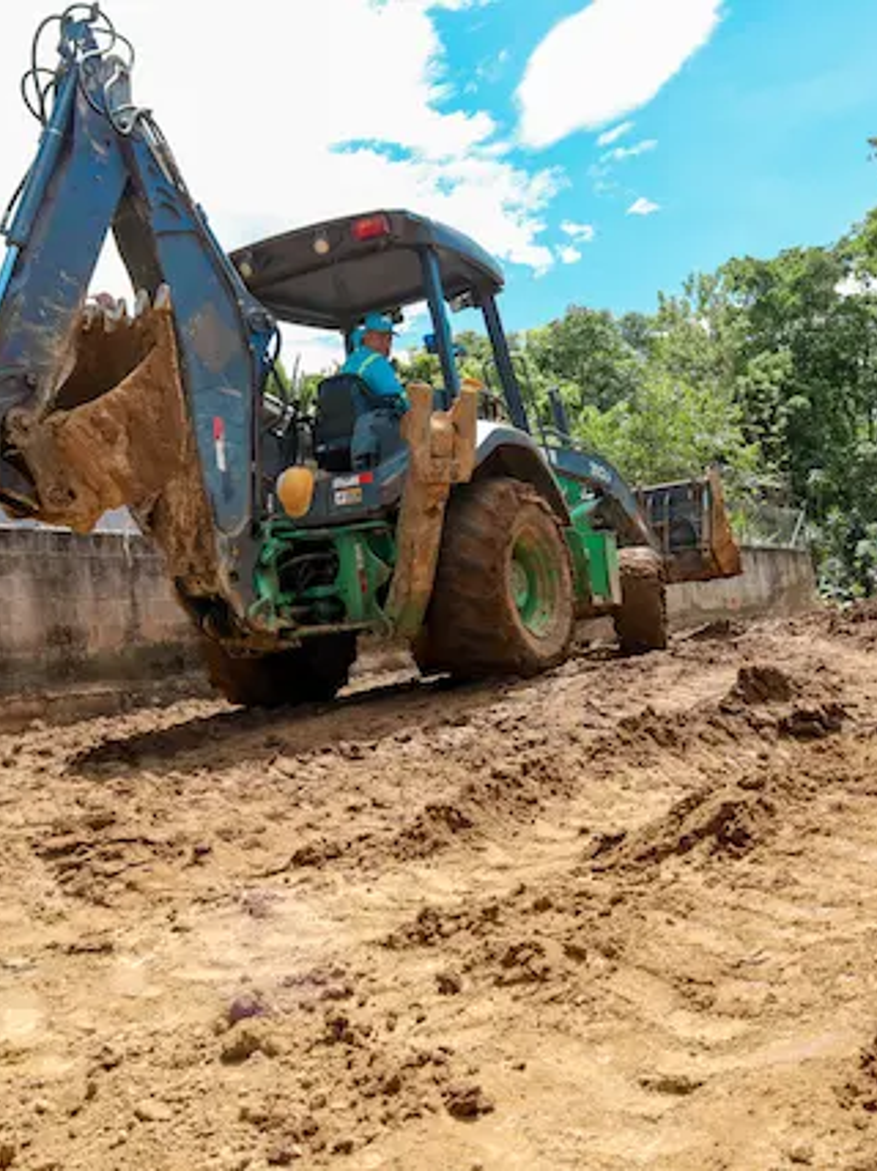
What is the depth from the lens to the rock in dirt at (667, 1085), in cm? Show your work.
Edge pixels: (638, 1081), (703, 1085)
Physical size across the line of sight ≈ 11.9 cm
Size in pixels = √((703 - 638)² + (1085 - 1081)²) = 65 px
Focal length ≈ 1140 px
Distance from the camera = focal length · physical size / size in pixels = 1140 · 11.9 / 65 = 208.7 cm
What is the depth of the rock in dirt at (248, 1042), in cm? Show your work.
Edge pixels: (218, 1058), (277, 1044)
Physical size across the line of sight ≈ 12.3 cm
Size in pixels = √((277 - 218)² + (1058 - 1044)²) = 61 px
Distance from the camera = focal length · physical size / size in pixels = 1140 · 12.3 / 61 = 229.9 cm
